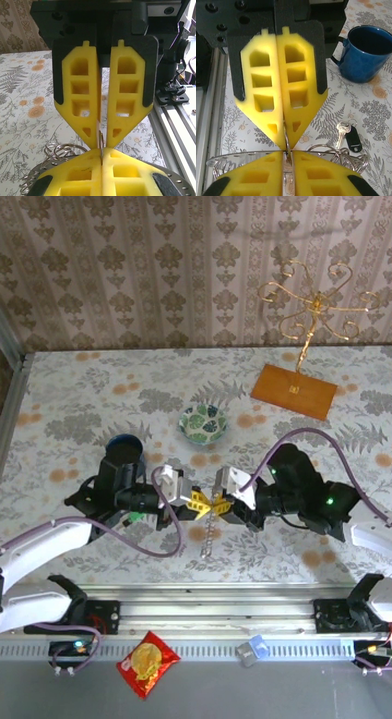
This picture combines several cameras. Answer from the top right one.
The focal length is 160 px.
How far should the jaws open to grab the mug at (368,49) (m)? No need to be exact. About 0.09 m.
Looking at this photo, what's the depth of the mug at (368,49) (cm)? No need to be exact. About 34 cm.
